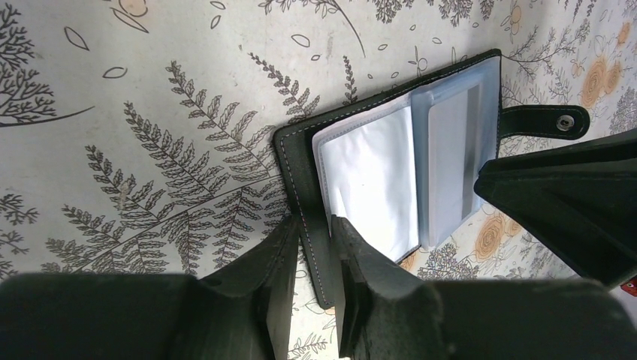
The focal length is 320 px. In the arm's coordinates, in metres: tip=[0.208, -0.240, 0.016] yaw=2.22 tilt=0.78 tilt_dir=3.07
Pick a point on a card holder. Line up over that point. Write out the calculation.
Card holder: at (523, 120)
Where the gripper would land: (311, 221)
Error right in the picture ≈ 0.151 m
Error up in the picture ≈ 0.039 m
Picture right, in the arm's axes = (cos(yaw), sin(yaw)) = (cos(2.22), sin(2.22)) = (-0.605, 0.797)
Picture up, in the arm's axes = (-sin(yaw), cos(yaw)) = (-0.797, -0.605)
Move = error right × picture right + error up × picture up = 0.151 × (-0.605, 0.797) + 0.039 × (-0.797, -0.605) = (-0.122, 0.097) m
Target = tip + move = (0.208, -0.240) + (-0.122, 0.097) = (0.086, -0.143) m
Distance to move = √((-0.122)² + 0.097²) = 0.156 m
Lined up before the move (within 0.02 m)? 0.156 ≥ 0.02, so no
